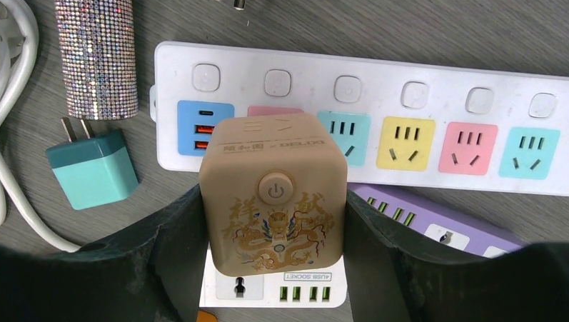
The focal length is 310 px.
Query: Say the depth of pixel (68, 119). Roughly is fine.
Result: 20 cm.
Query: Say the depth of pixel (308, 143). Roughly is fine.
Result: 12 cm.
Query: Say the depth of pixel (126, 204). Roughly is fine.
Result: 23 cm.
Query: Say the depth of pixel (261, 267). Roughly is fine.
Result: 13 cm.
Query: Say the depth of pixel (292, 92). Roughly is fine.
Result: 18 cm.
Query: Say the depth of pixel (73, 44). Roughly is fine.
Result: 16 cm.
